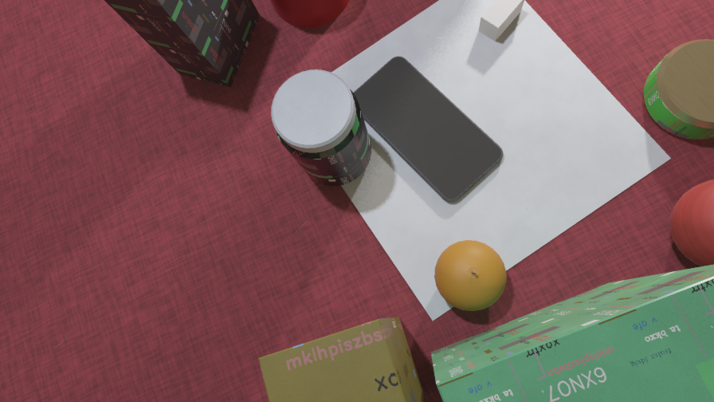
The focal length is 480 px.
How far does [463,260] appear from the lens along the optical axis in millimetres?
391

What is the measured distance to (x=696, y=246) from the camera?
1.236 feet

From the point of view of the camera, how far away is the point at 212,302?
46.8 centimetres

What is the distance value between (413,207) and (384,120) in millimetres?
92

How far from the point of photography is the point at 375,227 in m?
0.46

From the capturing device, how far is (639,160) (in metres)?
0.44

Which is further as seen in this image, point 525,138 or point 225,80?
point 225,80

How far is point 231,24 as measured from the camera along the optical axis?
485 mm

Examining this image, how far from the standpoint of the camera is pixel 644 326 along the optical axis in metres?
0.23

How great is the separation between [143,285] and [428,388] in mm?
293

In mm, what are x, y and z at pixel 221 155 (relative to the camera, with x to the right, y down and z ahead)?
(-141, -48, 503)

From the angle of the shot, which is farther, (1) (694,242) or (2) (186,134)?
(2) (186,134)

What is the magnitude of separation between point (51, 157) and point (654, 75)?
0.62m

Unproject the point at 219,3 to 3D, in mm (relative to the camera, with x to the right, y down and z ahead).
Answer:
(-130, -187, 456)

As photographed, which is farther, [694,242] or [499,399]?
[694,242]

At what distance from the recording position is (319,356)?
0.25 meters

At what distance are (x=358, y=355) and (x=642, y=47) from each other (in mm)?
421

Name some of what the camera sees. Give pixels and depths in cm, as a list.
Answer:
- block (500, 17): 46.9 cm
- phone (427, 129): 46.9 cm
- jar (322, 127): 37.3 cm
